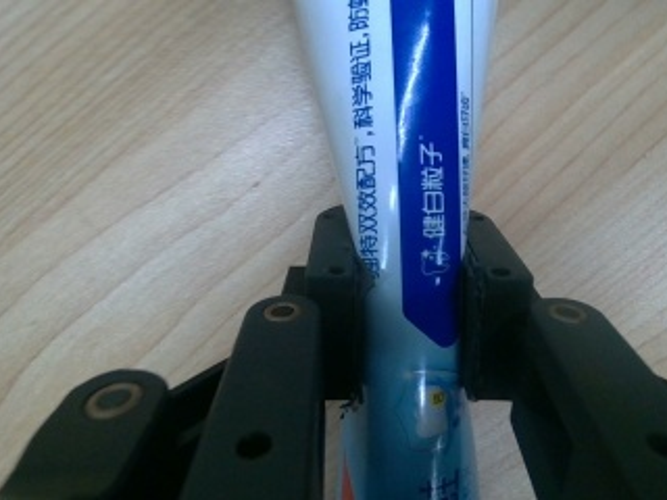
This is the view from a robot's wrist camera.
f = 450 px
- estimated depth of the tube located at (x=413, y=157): 3.2 inches
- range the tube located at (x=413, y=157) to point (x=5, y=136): 4.2 inches
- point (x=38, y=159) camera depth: 4.8 inches
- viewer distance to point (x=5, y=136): 4.8 inches
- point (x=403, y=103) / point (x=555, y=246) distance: 2.7 inches
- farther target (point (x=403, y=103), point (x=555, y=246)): Point (x=555, y=246)
